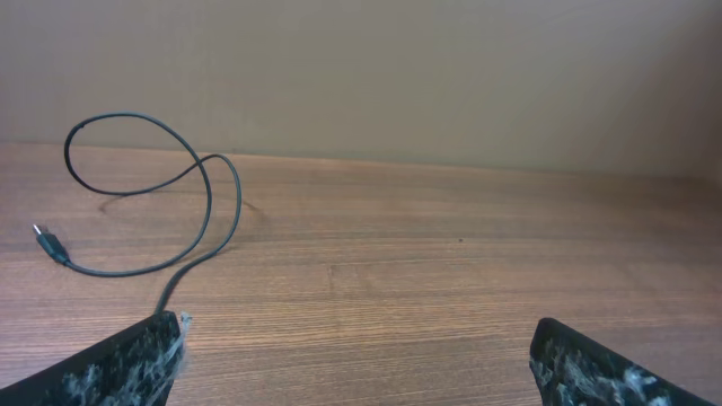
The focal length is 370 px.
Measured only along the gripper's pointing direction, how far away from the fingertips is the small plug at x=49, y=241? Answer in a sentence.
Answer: Only counting the approach direction, the small plug at x=49, y=241 is forward of the fingertip plane by 8.3 in.
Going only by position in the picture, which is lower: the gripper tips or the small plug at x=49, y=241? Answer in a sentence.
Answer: In the picture, the gripper tips appear lower than the small plug at x=49, y=241.
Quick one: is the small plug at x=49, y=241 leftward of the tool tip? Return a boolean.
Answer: True
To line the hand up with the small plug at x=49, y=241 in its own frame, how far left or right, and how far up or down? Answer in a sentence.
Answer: In the end effector's frame, pointing the fingers straight at the small plug at x=49, y=241 calls for a shift of 11.3 in to the left and 4.1 in down.
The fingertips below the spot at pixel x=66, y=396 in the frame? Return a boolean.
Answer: False.
